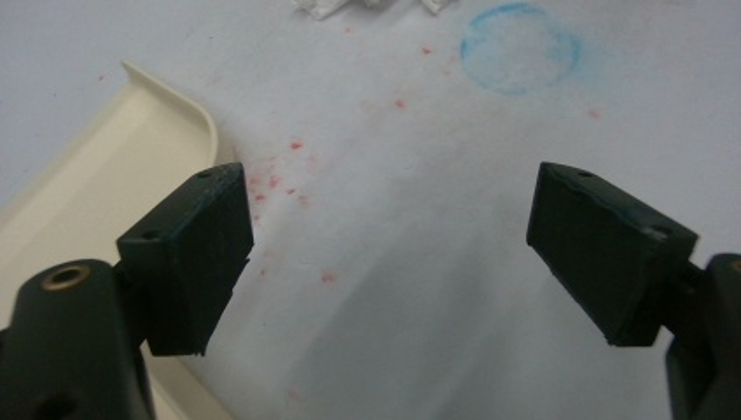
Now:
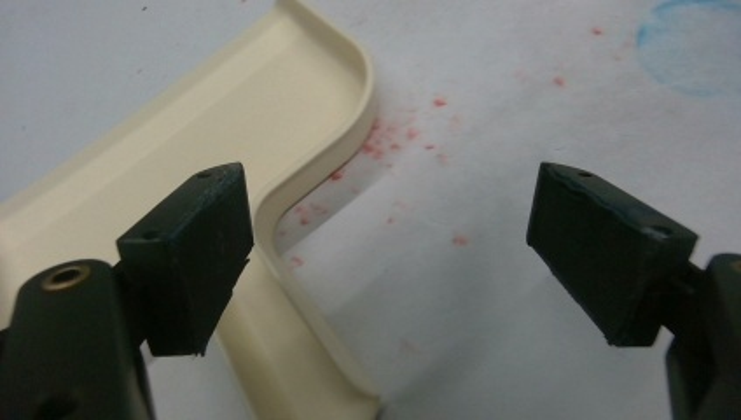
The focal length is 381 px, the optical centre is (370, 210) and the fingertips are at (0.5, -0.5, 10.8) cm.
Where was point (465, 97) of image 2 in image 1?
[319, 135]
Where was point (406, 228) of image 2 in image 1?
[279, 276]
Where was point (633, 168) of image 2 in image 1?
[473, 172]
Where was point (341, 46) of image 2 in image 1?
[189, 110]
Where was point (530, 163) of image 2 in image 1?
[384, 187]
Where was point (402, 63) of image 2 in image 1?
[258, 114]
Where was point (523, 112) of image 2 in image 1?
[372, 139]
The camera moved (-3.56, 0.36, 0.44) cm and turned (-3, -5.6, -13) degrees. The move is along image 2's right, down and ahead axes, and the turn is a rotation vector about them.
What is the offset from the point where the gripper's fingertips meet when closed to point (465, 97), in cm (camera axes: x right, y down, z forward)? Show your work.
In image 1: (319, 135)
Lens distortion: small
Corrected for the turn = (319, 135) rotated by (3, 5.6, 13) degrees = (376, 109)
Parallax in x = 376 − 465 = -89 px
Pixels from centre = 376 − 370 = 6 px
Depth = (focal length × move right − pixels from centre × move ahead) / parallax = (381 × (-3.56) − 6 × 0.44) / (-89) = (-1356.36 − 2.64) / (-89) = -1359 / (-89) = 15.3 cm
Right of the camera = (x − centre x) × depth / focal length = (465 − 370) × 15.3 / 381 = 3.8 cm
Down from the camera = (y − centre y) × depth / focal length = (97 − 210) × 15.3 / 381 = -4.5 cm
Offset = (right, down, depth) − fingertips = (3.8, -4.5, 15.3) − (0.5, -0.5, 10.8) = (3.3, -4.0, 4.5) cm
Is that point where the fingertips would close? no
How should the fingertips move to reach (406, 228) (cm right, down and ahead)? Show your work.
In image 1: (279, 276)
Lens distortion: small
Corrected for the turn = (279, 276) rotated by (3, 5.6, 13) degrees = (308, 237)
Parallax in x = 308 − 406 = -98 px
Pixels from centre = 308 − 370 = -62 px
Depth = (focal length × move right − pixels from centre × move ahead) / parallax = (381 × (-3.56) − (-62) × 0.44) / (-98) = (-1356.36 − (-27.28)) / (-98) = -1329.08 / (-98) = 13.6 cm
Right of the camera = (x − centre x) × depth / focal length = (406 − 370) × 13.6 / 381 = 1.3 cm
Down from the camera = (y − centre y) × depth / focal length = (228 − 210) × 13.6 / 381 = 0.6 cm
Offset = (right, down, depth) − fingertips = (1.3, 0.6, 13.6) − (0.5, -0.5, 10.8) = (0.8, 1.1, 2.8) cm
Is that point where the fingertips would close? no
